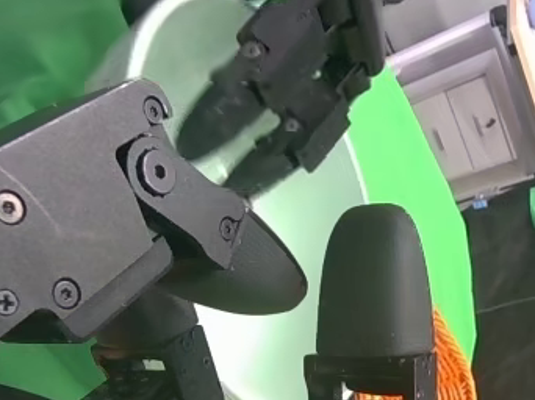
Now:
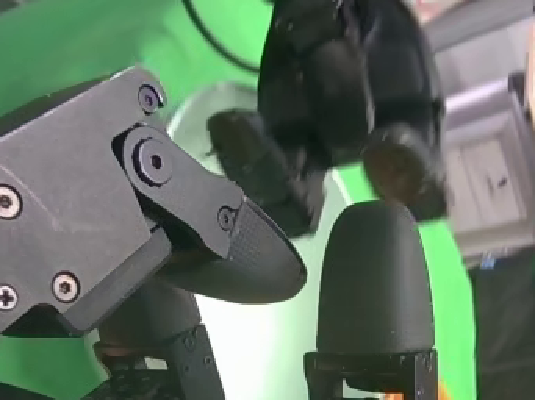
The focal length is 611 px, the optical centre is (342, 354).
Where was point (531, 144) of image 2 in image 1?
[517, 79]
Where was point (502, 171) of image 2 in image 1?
[490, 111]
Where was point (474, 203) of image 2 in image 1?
[463, 147]
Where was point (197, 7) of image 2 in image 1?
out of view
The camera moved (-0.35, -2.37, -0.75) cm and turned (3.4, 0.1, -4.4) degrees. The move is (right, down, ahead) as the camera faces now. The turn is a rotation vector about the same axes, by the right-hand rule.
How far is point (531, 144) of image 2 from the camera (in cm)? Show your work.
Same point in image 1: (517, 79)
Lens distortion: small
With the camera's turn undone = (517, 79) rotated by (-3.4, -0.1, 4.4) degrees = (530, 135)
Disparity in y = 135 - 144 = -9 px, too small to triangulate
Estimated depth ~ 211.9 cm
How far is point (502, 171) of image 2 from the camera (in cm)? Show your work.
Same point in image 1: (490, 111)
Lens distortion: small
With the camera's turn undone = (490, 111) rotated by (-3.4, -0.1, 4.4) degrees = (502, 164)
Disparity in y = 164 - 171 = -7 px, too small to triangulate
Estimated depth ~ 219.5 cm
